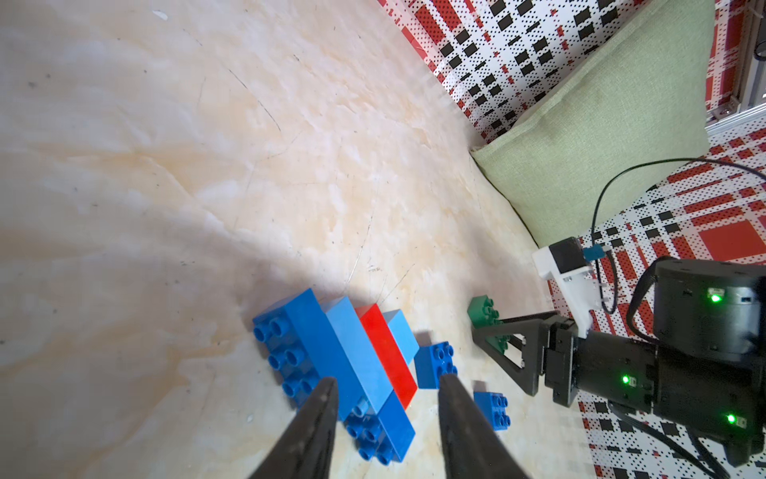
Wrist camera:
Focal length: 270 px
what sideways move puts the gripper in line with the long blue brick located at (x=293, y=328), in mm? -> 46 mm to the left.
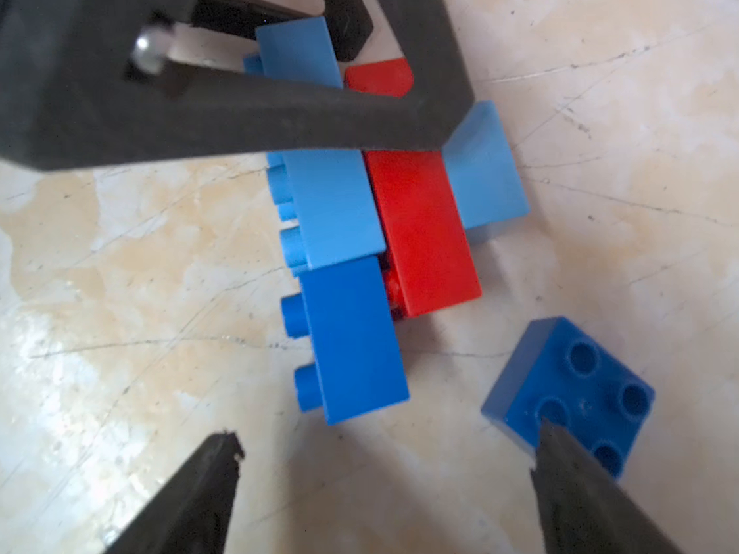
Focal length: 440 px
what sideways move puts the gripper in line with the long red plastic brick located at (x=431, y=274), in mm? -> 12 mm to the right.
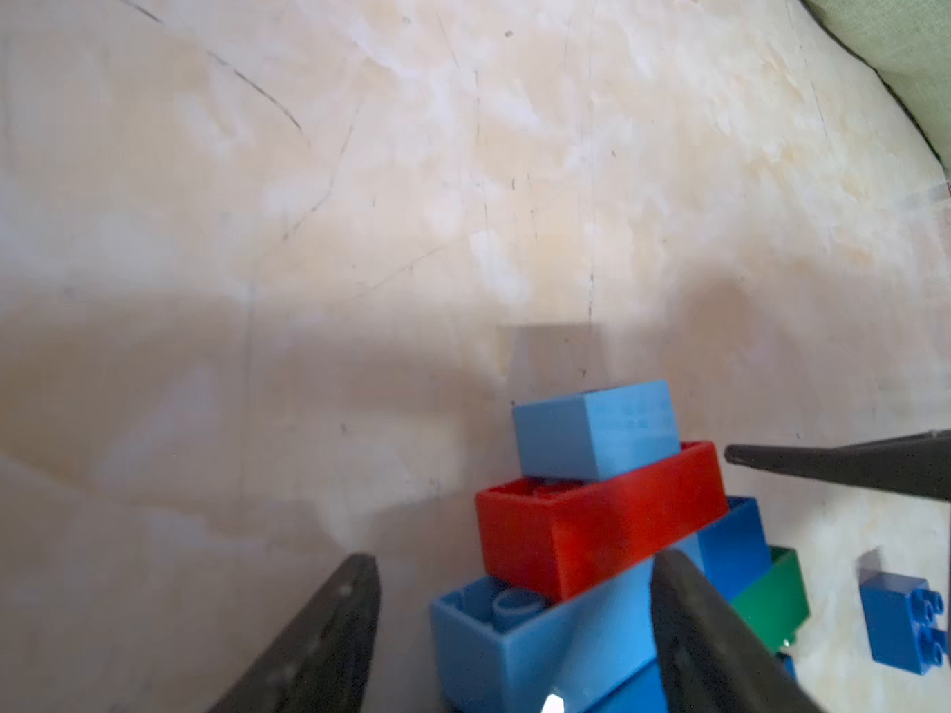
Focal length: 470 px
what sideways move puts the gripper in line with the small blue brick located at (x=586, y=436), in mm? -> 18 mm to the right.
